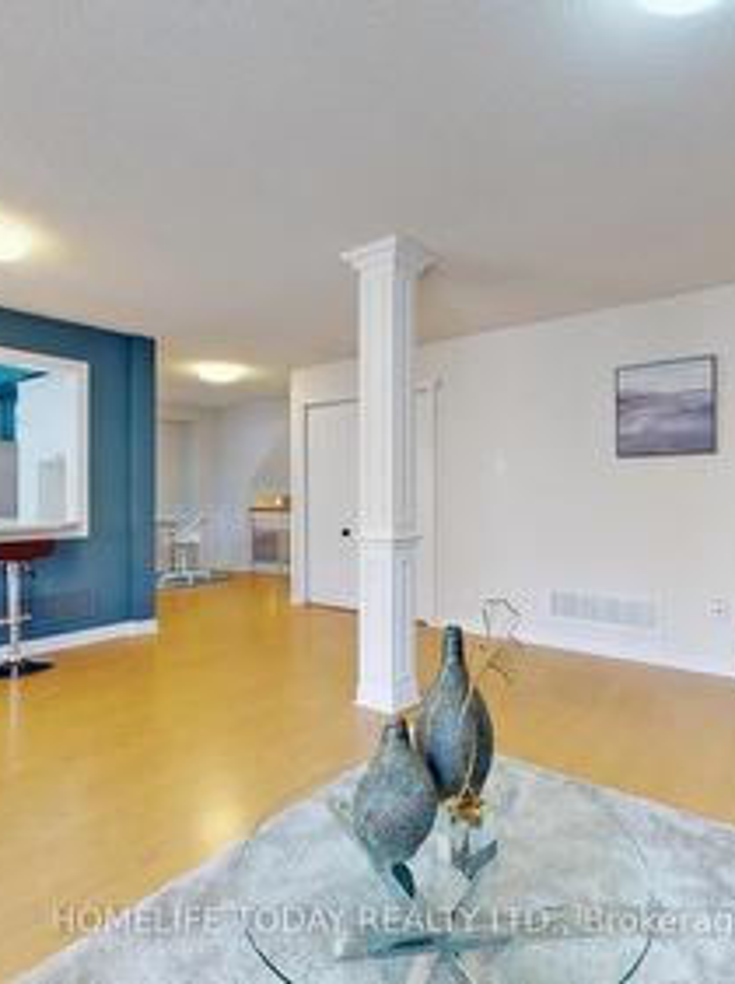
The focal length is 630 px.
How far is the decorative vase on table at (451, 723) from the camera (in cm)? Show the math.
Edges: (441, 634), (487, 781)
True size ≈ 32.7 cm
Apparent size = √((487 − 441)² + (781 − 634)²) = 154 px
Distance from the camera = focal length × true size ÷ apparent size = 630 × 32.7 ÷ 154 = 133.8 cm
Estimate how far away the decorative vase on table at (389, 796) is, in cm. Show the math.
Edges: (398, 717), (412, 896)
True size ≈ 34.6 cm
Apparent size = √((412 − 398)² + (896 − 717)²) = 180 px
Distance from the camera = focal length × true size ÷ apparent size = 630 × 34.6 ÷ 180 = 121.1 cm
